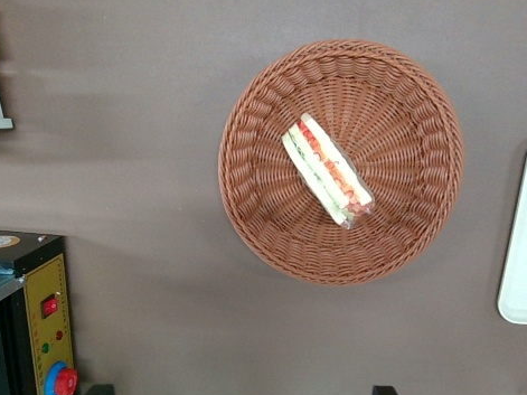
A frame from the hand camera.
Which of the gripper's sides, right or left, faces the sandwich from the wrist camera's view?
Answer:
Right
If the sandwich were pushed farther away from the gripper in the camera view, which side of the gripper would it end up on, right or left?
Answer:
Right
